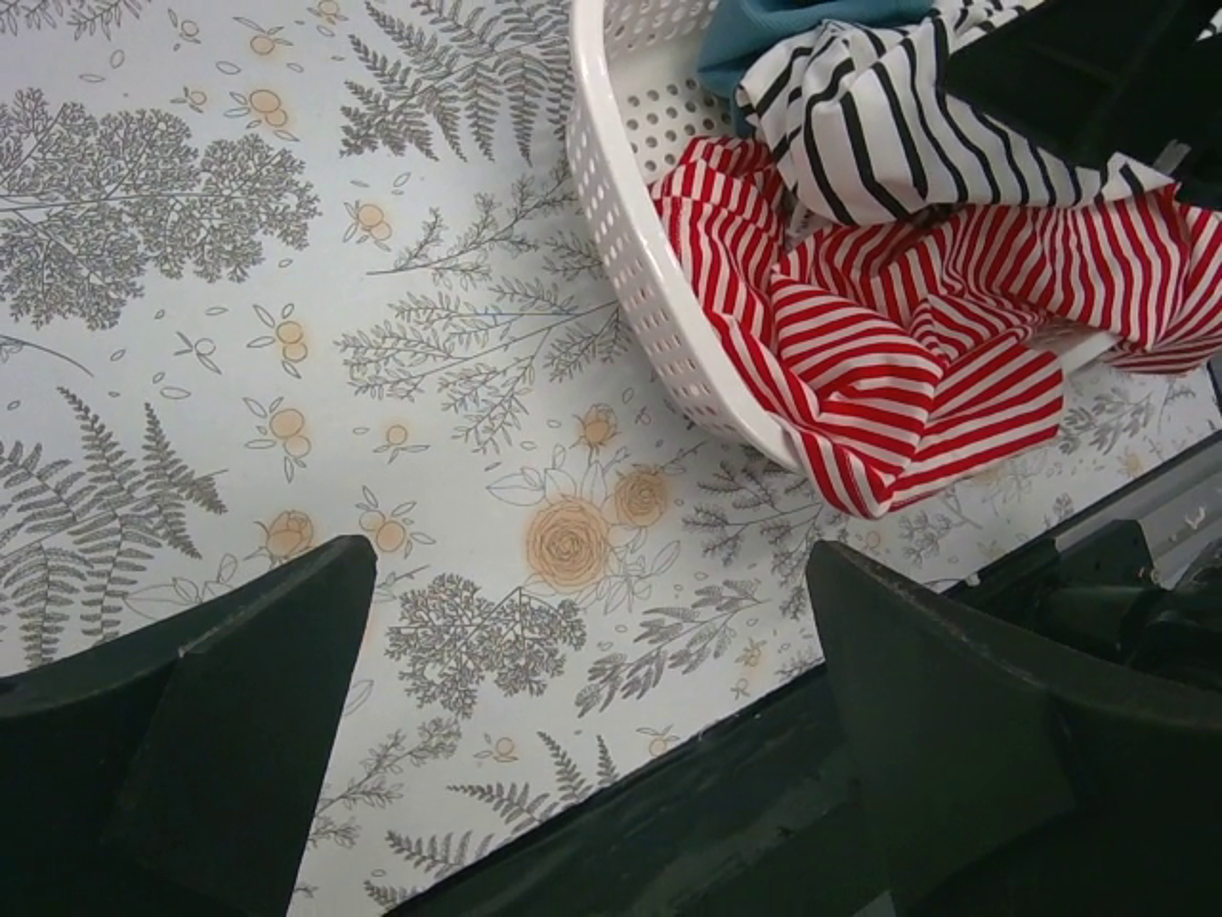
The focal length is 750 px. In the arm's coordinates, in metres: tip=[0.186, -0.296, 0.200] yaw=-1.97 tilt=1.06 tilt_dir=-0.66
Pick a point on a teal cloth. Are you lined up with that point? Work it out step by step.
Teal cloth: pixel (722, 46)
Where the gripper would land if it went straight down: (417, 559)
Offset right in the image ≈ 0.120 m
Offset up in the image ≈ 0.234 m
Image right, in the arm's axes = (cos(yaw), sin(yaw)) = (cos(-1.97), sin(-1.97)) = (-0.389, -0.921)
Image up, in the arm's axes = (-sin(yaw), cos(yaw)) = (0.921, -0.389)
Move = offset right · image right + offset up · image up = 0.120 · (-0.389, -0.921) + 0.234 · (0.921, -0.389) = (0.169, -0.202) m
Goal = tip + move = (0.186, -0.296) + (0.169, -0.202) = (0.355, -0.498) m
Length of the move = √(0.169² + (-0.202)²) = 0.263 m
Lined up (within 0.02 m)? 0.263 ≥ 0.02, so no
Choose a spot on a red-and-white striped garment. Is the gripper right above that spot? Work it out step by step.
Red-and-white striped garment: pixel (881, 339)
Where the gripper would land if it went straight down: (417, 559)
Offset right in the image ≈ 0.155 m
Offset up in the image ≈ 0.085 m
Image right, in the arm's axes = (cos(yaw), sin(yaw)) = (cos(-1.97), sin(-1.97)) = (-0.389, -0.921)
Image up, in the arm's axes = (-sin(yaw), cos(yaw)) = (0.921, -0.389)
Move = offset right · image right + offset up · image up = 0.155 · (-0.389, -0.921) + 0.085 · (0.921, -0.389) = (0.018, -0.176) m
Goal = tip + move = (0.186, -0.296) + (0.018, -0.176) = (0.204, -0.472) m
Length of the move = √(0.018² + (-0.176)²) = 0.177 m
Lined up (within 0.02 m)? 0.177 ≥ 0.02, so no
